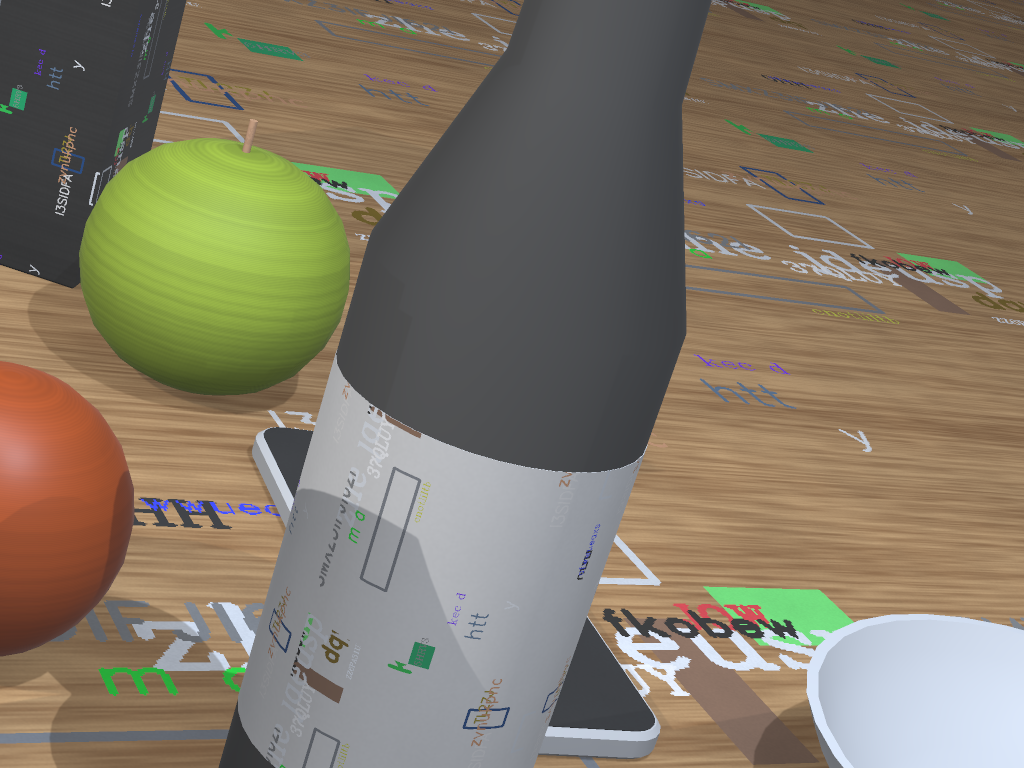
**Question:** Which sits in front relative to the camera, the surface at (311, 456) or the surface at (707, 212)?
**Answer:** the surface at (311, 456)

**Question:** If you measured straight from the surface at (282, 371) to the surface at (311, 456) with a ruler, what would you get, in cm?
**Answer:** 24.0 cm

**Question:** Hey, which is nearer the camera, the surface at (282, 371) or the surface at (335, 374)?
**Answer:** the surface at (335, 374)

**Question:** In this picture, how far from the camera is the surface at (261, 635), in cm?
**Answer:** 36.1 cm

